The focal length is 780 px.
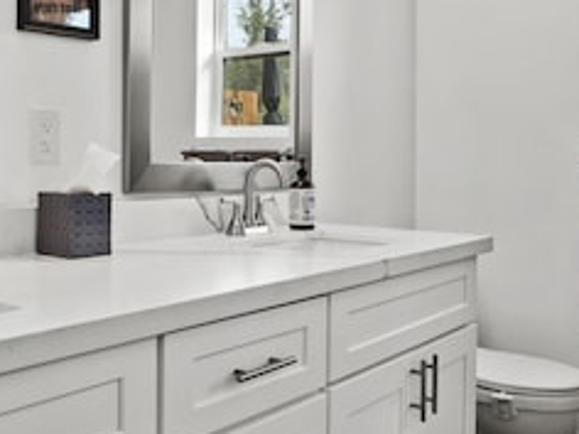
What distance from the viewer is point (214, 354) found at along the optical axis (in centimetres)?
116

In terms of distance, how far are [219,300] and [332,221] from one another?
1.50m

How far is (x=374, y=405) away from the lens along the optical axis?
1598mm

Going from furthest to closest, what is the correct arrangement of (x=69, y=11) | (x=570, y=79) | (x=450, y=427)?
(x=570, y=79) → (x=450, y=427) → (x=69, y=11)

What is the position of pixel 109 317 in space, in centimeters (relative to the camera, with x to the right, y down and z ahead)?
(-22, 12, 95)

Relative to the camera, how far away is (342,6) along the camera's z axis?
264 cm

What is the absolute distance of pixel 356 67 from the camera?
8.97 feet

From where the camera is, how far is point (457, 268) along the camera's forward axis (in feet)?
6.54

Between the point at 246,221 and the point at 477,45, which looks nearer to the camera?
the point at 246,221

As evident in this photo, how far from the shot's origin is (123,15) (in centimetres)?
179

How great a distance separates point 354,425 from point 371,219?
4.48 ft

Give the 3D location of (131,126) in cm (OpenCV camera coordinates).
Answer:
(-38, -22, 181)

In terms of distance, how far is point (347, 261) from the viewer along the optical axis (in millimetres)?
1545

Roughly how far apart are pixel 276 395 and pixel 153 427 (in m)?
0.30

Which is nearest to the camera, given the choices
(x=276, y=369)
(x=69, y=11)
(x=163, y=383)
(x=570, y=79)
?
(x=163, y=383)

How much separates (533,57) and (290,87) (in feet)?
3.24

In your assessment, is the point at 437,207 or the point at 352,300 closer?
the point at 352,300

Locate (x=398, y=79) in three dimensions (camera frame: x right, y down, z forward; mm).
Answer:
(390, -518, 3001)

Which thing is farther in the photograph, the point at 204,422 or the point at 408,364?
the point at 408,364

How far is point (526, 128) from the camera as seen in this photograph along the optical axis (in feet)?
9.53

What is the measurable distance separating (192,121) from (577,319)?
1.58 metres

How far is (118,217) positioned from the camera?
1794mm

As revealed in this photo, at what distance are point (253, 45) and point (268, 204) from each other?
0.46 metres
